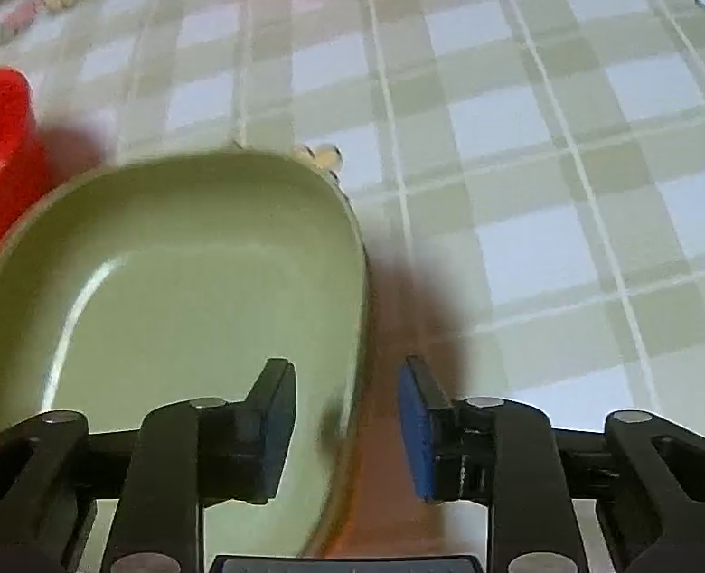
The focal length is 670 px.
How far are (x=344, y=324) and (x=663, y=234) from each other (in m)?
0.119

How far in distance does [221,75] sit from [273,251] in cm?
16.6

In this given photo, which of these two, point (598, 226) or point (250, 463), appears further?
point (598, 226)

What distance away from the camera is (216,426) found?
0.094 meters

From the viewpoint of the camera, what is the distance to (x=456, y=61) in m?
0.276

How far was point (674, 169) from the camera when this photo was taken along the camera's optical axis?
220 millimetres

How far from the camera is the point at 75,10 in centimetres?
40.5

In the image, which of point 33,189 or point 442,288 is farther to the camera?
point 33,189

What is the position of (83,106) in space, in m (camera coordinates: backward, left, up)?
(-0.341, 0.148, 0.096)

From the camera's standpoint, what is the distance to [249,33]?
13.00 inches

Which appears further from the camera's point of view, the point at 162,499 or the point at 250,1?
the point at 250,1

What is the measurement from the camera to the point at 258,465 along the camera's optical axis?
9.3cm

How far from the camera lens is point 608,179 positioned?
0.743 ft

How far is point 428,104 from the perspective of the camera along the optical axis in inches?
10.58

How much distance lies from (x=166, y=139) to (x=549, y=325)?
19.7 cm

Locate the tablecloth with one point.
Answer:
(649, 171)

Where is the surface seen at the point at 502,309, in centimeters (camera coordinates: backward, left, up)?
(-21.5, -4.8, -0.8)

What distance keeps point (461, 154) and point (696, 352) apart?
0.376ft
